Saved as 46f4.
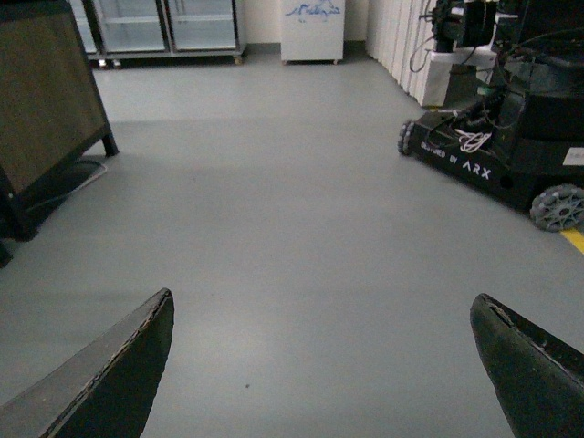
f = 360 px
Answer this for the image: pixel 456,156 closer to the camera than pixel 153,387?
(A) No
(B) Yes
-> A
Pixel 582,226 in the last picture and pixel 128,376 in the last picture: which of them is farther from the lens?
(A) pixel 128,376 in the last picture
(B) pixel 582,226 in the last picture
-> B
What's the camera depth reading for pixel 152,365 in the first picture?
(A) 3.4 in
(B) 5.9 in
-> A
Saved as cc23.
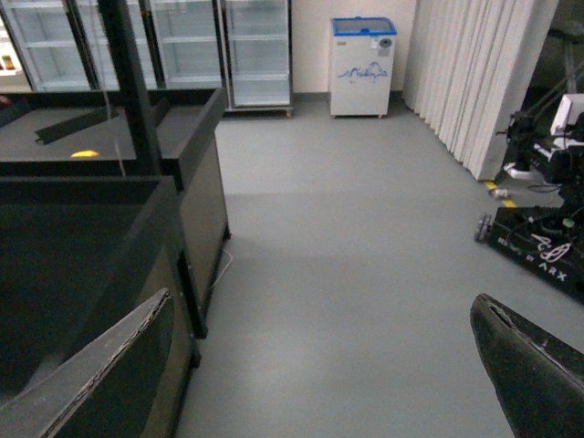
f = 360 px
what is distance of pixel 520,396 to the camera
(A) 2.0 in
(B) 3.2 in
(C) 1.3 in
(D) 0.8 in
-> B
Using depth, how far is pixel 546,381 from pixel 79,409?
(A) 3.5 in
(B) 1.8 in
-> A
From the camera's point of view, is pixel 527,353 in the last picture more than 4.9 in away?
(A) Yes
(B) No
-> B
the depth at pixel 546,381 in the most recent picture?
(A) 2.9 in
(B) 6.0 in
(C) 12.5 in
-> A
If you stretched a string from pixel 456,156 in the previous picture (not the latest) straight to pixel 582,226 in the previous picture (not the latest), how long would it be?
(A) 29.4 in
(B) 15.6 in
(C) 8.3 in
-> B
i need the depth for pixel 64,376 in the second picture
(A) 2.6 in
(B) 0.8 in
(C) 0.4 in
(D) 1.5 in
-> A
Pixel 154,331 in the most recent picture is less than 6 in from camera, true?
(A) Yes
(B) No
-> A
